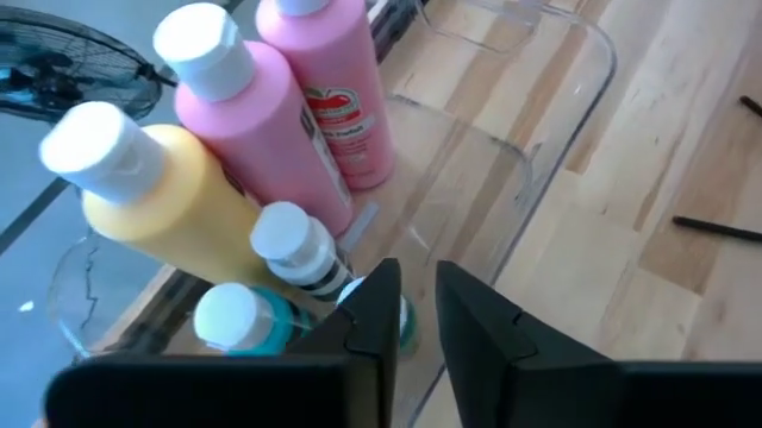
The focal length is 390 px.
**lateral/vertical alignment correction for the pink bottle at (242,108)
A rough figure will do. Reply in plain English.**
Lining the jaws up with the pink bottle at (242,108) requires a translation of 0.06 meters left and 0.04 meters up.

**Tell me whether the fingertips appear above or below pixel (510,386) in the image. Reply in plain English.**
In the image, the fingertips are above pixel (510,386).

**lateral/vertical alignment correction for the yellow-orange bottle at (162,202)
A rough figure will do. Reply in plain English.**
Lining the jaws up with the yellow-orange bottle at (162,202) requires a translation of 0.09 meters left and 0.01 meters up.

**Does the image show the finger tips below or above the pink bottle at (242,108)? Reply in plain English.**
In the image, the finger tips are below the pink bottle at (242,108).

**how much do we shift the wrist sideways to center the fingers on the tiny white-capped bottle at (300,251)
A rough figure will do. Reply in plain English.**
I need to move sideways to line up with the tiny white-capped bottle at (300,251), and the move is 0.05 meters left.

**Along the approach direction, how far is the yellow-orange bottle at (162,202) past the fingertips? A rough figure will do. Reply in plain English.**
Along where the gripper points, the separation between its tips and the yellow-orange bottle at (162,202) is 0.03 meters.

